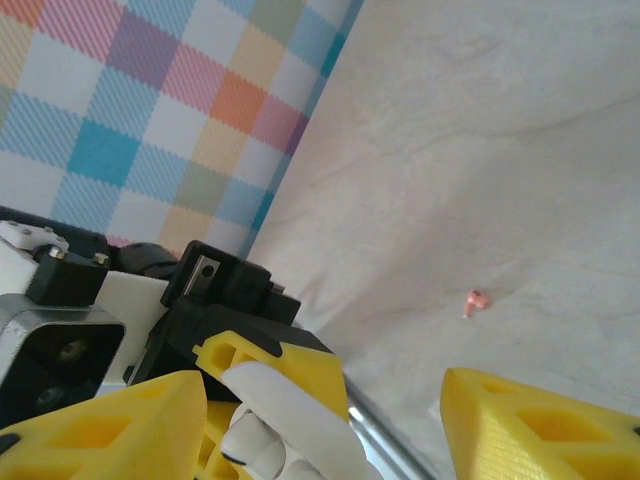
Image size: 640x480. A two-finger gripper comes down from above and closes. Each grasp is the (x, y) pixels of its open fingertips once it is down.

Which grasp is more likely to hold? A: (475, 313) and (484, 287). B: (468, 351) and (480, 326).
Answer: A

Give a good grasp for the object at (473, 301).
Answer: [[474, 315], [484, 283]]

